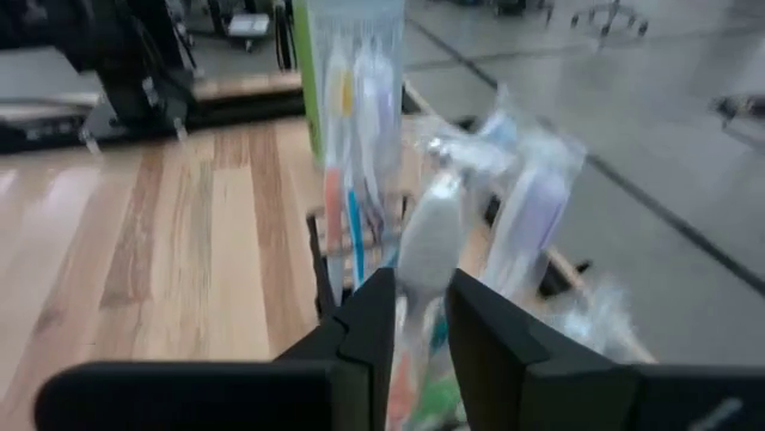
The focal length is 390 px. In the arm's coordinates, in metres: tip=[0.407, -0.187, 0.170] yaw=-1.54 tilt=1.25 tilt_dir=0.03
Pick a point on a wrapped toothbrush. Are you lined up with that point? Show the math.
Wrapped toothbrush: pixel (429, 244)
Spot straight below the gripper: (420, 282)
Gap right in the picture ≈ 0.001 m
Gap up in the picture ≈ -0.002 m
Picture right, in the arm's axes = (cos(yaw), sin(yaw)) = (cos(-1.54), sin(-1.54)) = (0.031, -1.000)
Picture up, in the arm's axes = (-sin(yaw), cos(yaw)) = (1.000, 0.031)
Move = gap right * picture right + gap up * picture up = 0.001 * (0.031, -1.000) + (-0.002) * (1.000, 0.031) = (-0.002, -0.001) m
New position = tip + move = (0.407, -0.187) + (-0.002, -0.001) = (0.405, -0.188) m
Length of the move = sqrt((-0.002)^2 + (-0.001)^2) = 0.002 m
Lined up (within 0.02 m)? 0.002 < 0.02, so yes
